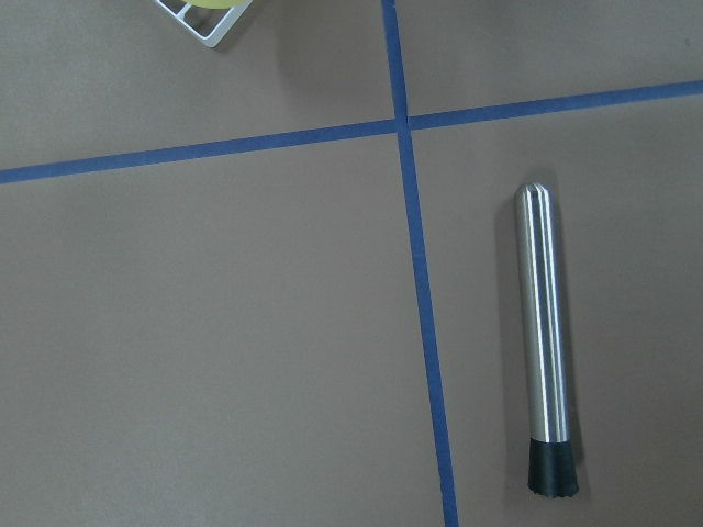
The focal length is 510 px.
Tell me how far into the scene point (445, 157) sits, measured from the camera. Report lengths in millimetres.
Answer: Around 360 millimetres.
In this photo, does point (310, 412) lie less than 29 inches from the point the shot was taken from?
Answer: Yes.
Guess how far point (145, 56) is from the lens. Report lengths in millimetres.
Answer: Around 365 millimetres.
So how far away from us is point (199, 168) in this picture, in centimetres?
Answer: Around 36.5 centimetres.
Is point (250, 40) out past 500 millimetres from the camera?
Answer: No.
